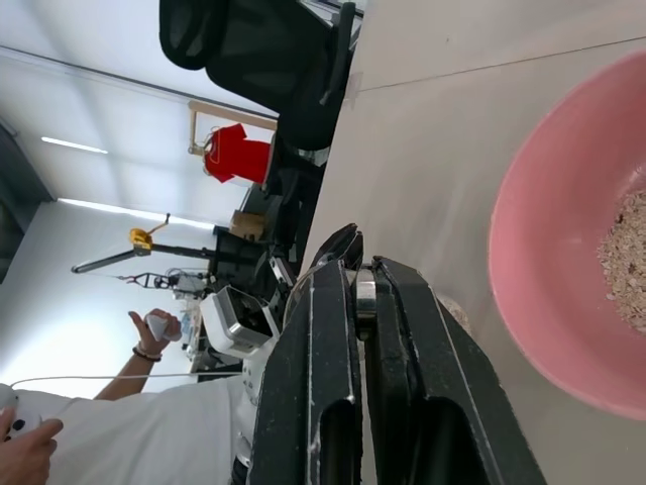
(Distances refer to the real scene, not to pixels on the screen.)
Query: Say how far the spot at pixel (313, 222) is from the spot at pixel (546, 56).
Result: Close to 0.495 meters.
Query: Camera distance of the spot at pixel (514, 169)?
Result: Somewhere near 0.204 meters.
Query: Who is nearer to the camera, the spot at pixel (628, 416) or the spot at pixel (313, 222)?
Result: The spot at pixel (628, 416) sits closer.
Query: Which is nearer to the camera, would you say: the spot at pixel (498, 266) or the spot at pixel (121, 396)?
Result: I'd say the spot at pixel (498, 266).
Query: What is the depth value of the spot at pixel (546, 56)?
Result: That's 0.266 meters.
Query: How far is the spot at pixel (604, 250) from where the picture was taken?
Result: 0.194 meters, roughly.
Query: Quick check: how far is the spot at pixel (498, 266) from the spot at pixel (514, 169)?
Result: It comes to 0.051 meters.
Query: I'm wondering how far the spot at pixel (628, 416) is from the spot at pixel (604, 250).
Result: About 0.091 meters.
